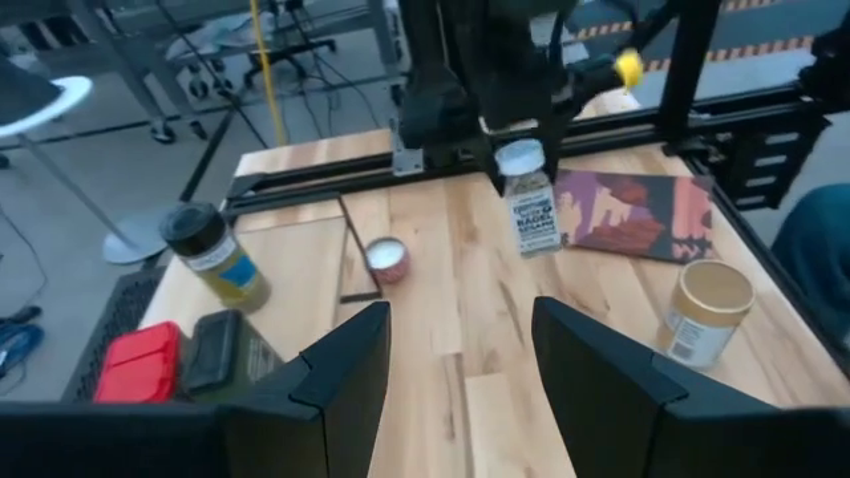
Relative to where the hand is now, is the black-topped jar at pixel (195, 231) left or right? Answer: Left
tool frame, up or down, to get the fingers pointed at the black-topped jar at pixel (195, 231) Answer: Down
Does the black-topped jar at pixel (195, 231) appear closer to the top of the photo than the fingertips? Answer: Yes
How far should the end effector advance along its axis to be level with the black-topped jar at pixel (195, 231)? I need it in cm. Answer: 21.2 cm
